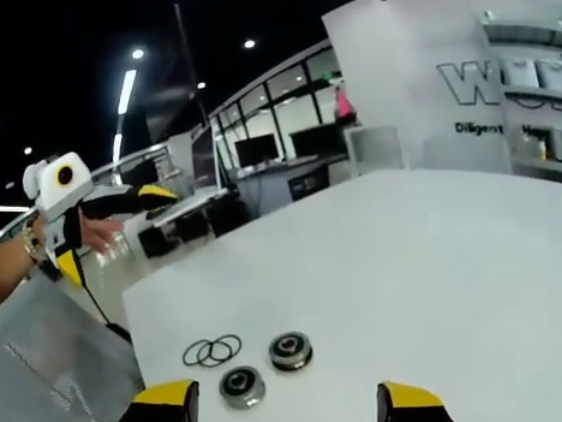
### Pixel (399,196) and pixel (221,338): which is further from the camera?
pixel (399,196)

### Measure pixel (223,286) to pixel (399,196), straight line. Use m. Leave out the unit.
0.549

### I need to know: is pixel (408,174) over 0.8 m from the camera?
Yes

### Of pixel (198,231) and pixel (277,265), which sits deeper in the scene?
pixel (198,231)

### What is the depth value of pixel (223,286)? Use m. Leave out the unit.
0.423

